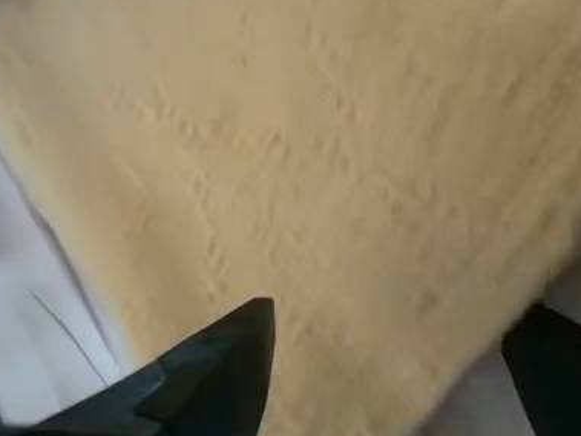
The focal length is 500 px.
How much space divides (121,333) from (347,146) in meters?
0.105

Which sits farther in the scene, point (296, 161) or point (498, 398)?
point (296, 161)

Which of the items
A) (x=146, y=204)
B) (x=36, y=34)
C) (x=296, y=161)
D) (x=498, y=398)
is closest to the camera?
(x=498, y=398)

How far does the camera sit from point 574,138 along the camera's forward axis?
0.092m

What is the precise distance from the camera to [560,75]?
0.094m

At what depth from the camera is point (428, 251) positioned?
0.363ft

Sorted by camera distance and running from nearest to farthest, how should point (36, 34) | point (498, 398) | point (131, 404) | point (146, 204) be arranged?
point (131, 404), point (498, 398), point (146, 204), point (36, 34)

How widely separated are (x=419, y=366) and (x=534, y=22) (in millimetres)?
78

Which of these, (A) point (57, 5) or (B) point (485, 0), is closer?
(B) point (485, 0)

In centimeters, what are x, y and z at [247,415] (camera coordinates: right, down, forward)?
(-0.7, 3.3, 8.3)

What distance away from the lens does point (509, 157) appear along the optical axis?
10.0 centimetres

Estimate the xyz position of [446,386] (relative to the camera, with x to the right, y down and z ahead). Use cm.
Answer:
(3.5, 3.8, 10.8)

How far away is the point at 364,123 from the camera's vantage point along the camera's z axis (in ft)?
0.394

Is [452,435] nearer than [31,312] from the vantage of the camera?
Yes

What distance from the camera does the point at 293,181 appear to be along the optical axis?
0.133 metres

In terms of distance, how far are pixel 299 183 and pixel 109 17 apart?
0.322 feet

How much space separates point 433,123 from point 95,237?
128mm

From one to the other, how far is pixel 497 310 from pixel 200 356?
0.063 metres

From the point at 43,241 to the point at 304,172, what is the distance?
126mm

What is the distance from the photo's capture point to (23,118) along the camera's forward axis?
21.1 cm

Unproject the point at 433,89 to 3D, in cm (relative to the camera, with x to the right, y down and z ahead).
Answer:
(3.2, -2.9, 11.0)

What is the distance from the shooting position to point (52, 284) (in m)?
0.203

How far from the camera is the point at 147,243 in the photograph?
0.552ft
